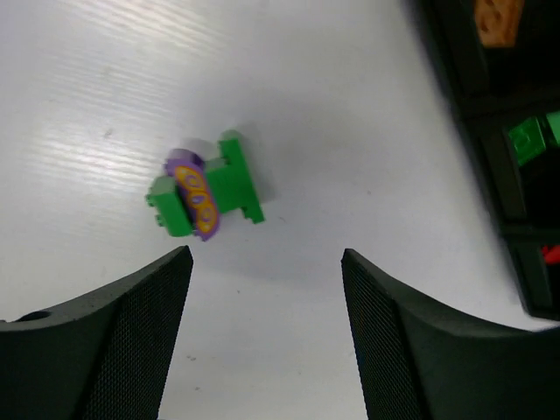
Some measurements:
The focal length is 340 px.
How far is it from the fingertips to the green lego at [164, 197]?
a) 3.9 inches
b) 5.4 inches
a
